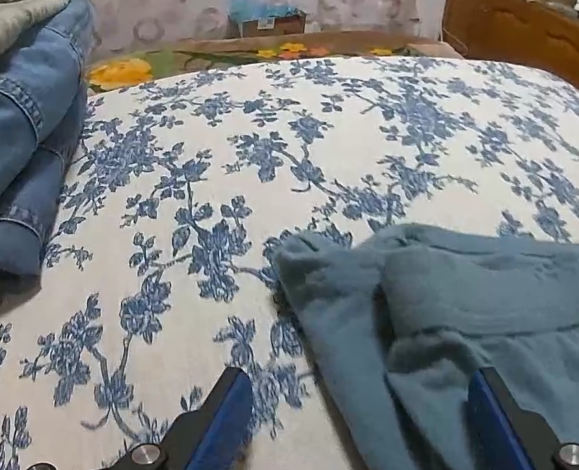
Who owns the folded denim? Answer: I can't tell from the photo who owns it.
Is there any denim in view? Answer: Yes, on the left.
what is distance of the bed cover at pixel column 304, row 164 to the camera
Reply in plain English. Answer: The depth is 0.253 m.
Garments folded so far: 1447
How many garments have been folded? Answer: 1447 garments.
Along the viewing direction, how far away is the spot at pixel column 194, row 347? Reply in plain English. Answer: Depth: 0.161 m.
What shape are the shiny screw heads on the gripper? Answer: Round.
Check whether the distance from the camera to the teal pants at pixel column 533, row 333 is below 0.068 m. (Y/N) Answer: N.
